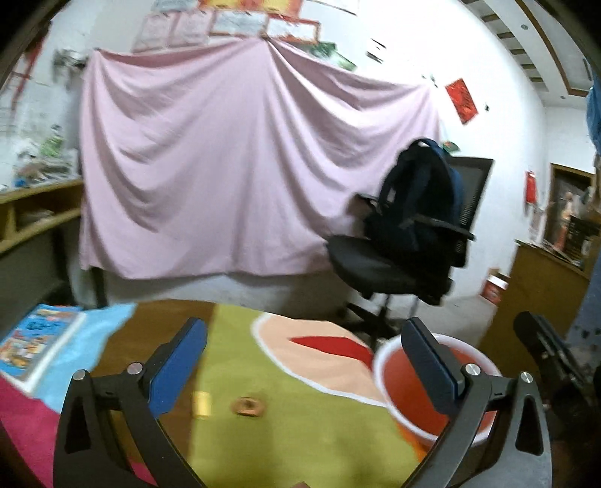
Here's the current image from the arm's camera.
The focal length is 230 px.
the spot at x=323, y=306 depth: 127.2 cm
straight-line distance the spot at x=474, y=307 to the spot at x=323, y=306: 147.0 cm
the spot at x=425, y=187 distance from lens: 62.4 cm
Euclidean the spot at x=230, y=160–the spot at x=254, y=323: 78.3 cm
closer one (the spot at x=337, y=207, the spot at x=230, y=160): the spot at x=230, y=160
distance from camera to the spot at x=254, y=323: 32.2 cm
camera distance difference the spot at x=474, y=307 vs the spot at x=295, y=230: 53.6 cm
